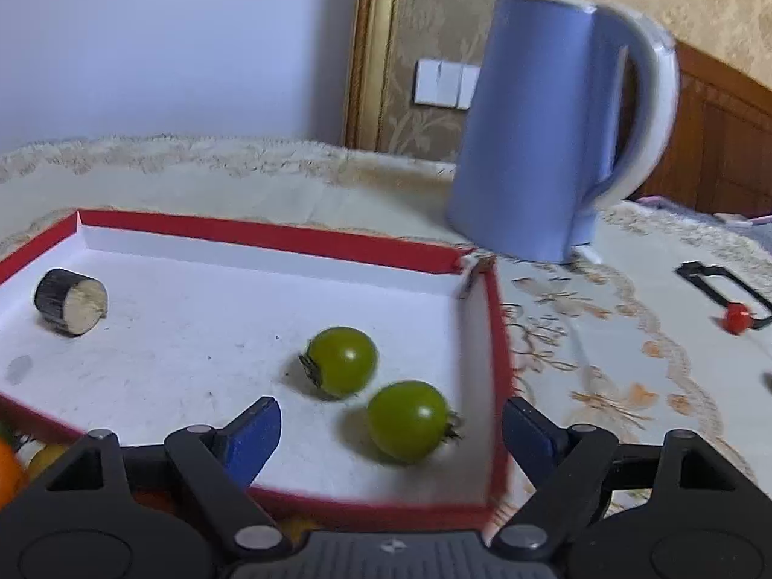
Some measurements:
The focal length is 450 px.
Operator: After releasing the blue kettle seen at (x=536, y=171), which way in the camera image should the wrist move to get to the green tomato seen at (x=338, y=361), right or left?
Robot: left
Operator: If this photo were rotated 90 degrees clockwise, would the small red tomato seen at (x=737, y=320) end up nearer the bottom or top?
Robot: bottom
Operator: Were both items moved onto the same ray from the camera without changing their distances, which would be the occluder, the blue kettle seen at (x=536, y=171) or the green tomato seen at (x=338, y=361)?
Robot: the green tomato
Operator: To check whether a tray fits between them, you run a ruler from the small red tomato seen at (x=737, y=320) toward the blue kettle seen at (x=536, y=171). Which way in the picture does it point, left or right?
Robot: left
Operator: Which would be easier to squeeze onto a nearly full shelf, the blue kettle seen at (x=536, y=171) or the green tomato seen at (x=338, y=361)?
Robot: the green tomato
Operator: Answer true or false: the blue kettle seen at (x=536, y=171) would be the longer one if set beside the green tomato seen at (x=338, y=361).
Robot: true
